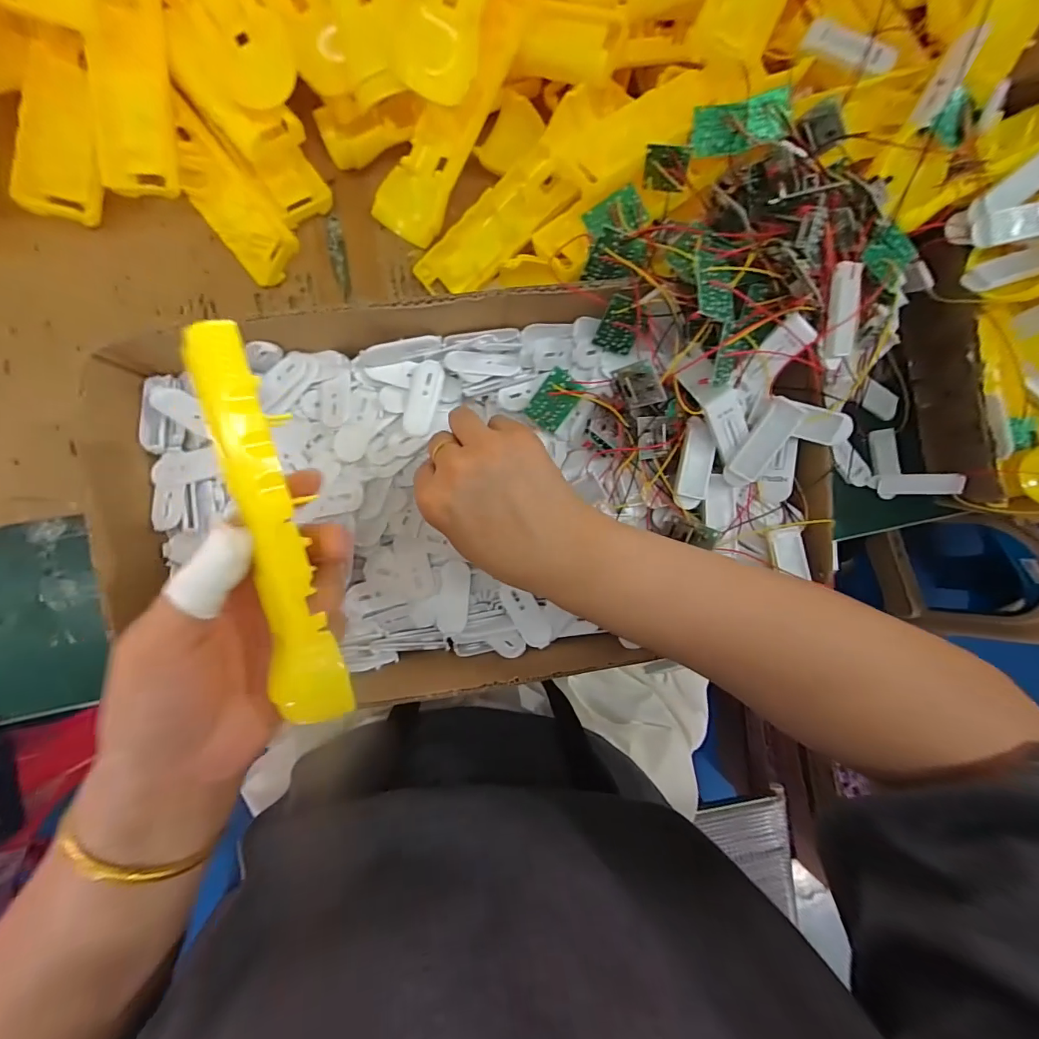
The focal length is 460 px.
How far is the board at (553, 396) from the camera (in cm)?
28.8
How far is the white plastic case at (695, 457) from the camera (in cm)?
29.8
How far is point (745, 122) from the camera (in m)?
0.28
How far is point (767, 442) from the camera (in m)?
0.28
